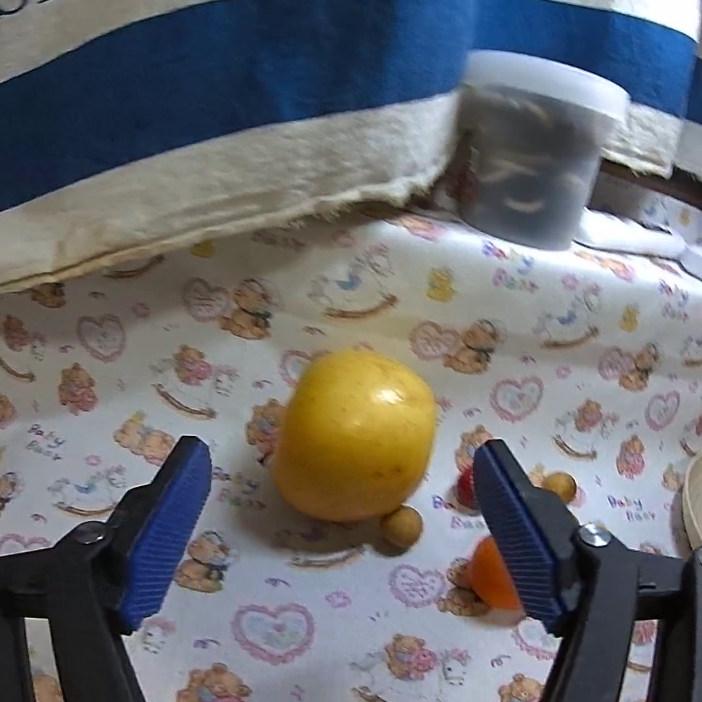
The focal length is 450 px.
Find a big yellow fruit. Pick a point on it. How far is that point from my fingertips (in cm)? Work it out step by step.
Where the fingertips would meet: at (337, 442), depth ≈ 13.1 cm
Big yellow fruit: at (358, 426), depth ≈ 18.7 cm
Forward = object depth - fingertip depth = 18.7 - 13.1 = 5.6 cm
Right of the fingertips ≈ 0.9 cm
Down from the fingertips ≈ 0.8 cm
Total distance = sqrt(forward^2 + right^2 + down^2) = sqrt(5.6^2 + 0.9^2 + 0.8^2) = 5.7 cm
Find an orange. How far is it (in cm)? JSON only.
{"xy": [487, 573], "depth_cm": 17.5}
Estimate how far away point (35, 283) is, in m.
0.174
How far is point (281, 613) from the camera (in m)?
0.171
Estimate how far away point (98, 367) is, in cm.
25.3
